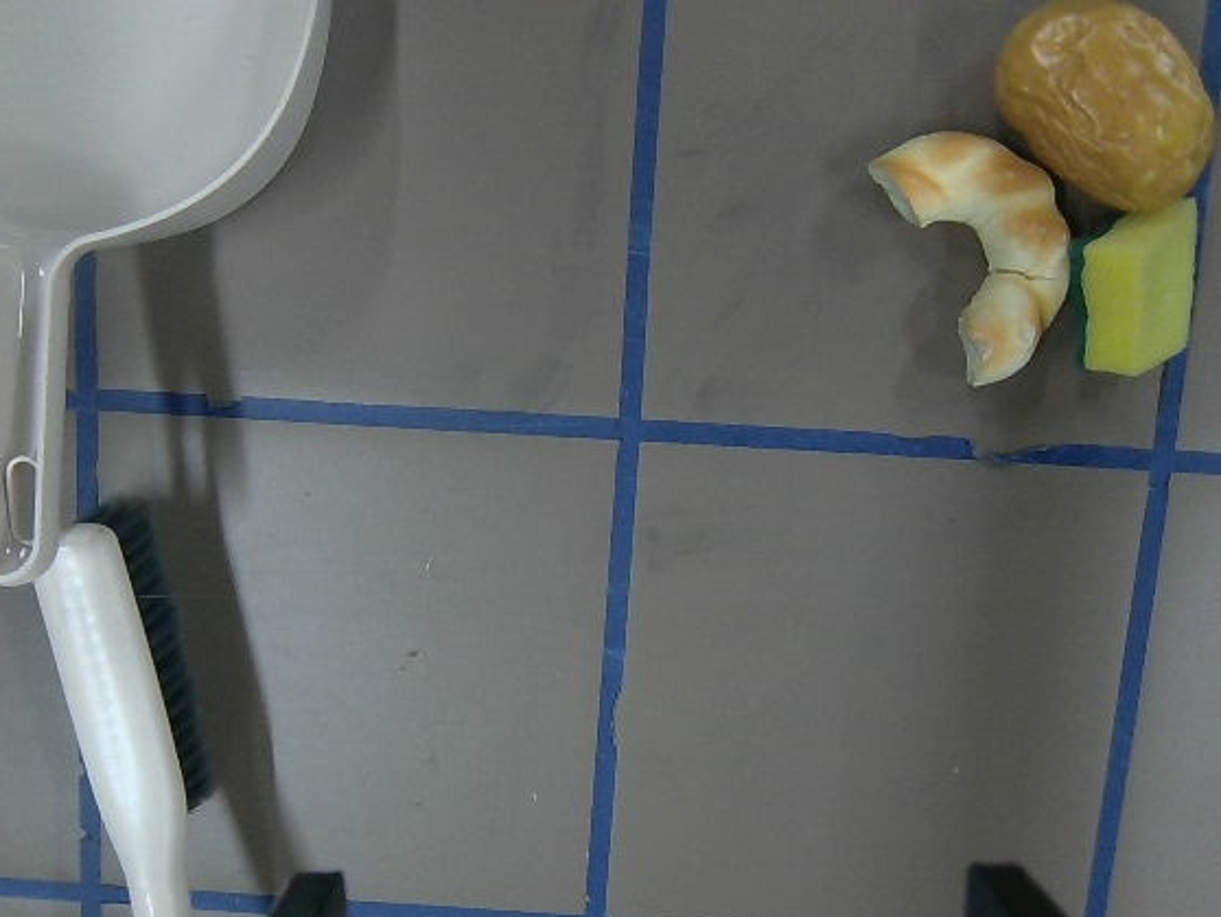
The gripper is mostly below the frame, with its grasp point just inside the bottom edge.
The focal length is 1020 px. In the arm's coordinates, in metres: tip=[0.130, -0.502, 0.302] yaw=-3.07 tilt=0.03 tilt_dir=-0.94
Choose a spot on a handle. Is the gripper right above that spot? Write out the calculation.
Handle: at (27, 294)
Going straight down, the gripper lands at: (620, 602)
Error right in the image ≈ -0.224 m
Error up in the image ≈ 0.132 m
Image right, in the arm's axes = (cos(yaw), sin(yaw)) = (cos(-3.07), sin(-3.07)) = (-0.997, -0.072)
Image up, in the arm's axes = (-sin(yaw), cos(yaw)) = (0.072, -0.997)
Move = error right · image right + error up · image up = -0.224 · (-0.997, -0.072) + 0.132 · (0.072, -0.997) = (0.233, -0.115) m
New position = tip + move = (0.130, -0.502) + (0.233, -0.115) = (0.363, -0.617) m
Length of the move = √(0.233² + (-0.115)²) = 0.260 m
Lined up (within 0.02 m)? 0.260 ≥ 0.02, so no
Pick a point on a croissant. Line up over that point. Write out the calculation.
Croissant: at (950, 176)
Going straight down, the gripper lands at: (620, 602)
Error right in the image ≈ 0.135 m
Error up in the image ≈ 0.176 m
Image right, in the arm's axes = (cos(yaw), sin(yaw)) = (cos(-3.07), sin(-3.07)) = (-0.997, -0.072)
Image up, in the arm's axes = (-sin(yaw), cos(yaw)) = (0.072, -0.997)
Move = error right · image right + error up · image up = 0.135 · (-0.997, -0.072) + 0.176 · (0.072, -0.997) = (-0.122, -0.185) m
New position = tip + move = (0.130, -0.502) + (-0.122, -0.185) = (0.008, -0.687) m
Length of the move = √((-0.122)² + (-0.185)²) = 0.222 m
Lined up to begin with (within 0.02 m)? 0.222 ≥ 0.02, so no
